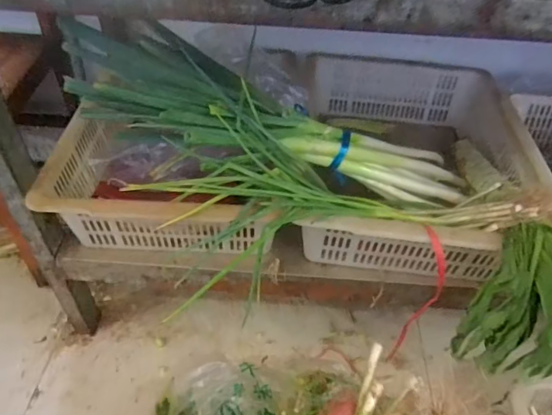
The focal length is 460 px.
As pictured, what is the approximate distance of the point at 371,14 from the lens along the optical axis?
0.48 meters

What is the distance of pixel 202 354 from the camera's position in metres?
0.97

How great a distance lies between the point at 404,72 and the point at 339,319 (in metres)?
0.59

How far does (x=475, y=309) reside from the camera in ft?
2.46

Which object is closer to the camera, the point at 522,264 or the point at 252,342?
the point at 522,264

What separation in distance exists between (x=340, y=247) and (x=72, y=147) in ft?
1.68

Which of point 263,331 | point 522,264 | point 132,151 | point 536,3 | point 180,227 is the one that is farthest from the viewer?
point 263,331

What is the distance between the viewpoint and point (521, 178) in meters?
0.78

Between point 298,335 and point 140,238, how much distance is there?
1.424ft

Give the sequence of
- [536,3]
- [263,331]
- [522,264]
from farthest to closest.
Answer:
[263,331] → [522,264] → [536,3]

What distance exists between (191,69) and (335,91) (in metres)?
0.48

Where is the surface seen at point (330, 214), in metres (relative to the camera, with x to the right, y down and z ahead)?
(0.081, 0.011, 0.681)

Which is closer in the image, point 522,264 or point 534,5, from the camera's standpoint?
point 534,5

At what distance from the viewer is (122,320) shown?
3.386ft

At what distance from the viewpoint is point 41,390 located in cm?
91.7

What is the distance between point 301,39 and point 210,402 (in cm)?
78.7

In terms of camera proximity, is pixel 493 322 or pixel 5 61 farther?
pixel 5 61

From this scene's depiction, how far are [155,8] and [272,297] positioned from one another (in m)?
0.73

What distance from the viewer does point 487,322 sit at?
0.68 meters

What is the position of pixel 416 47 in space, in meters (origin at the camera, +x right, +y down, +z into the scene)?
(0.318, -0.362, 1.034)

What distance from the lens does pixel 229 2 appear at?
480 mm

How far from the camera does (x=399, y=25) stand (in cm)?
49.1

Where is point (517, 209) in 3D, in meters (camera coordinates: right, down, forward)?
(0.357, 0.003, 0.675)
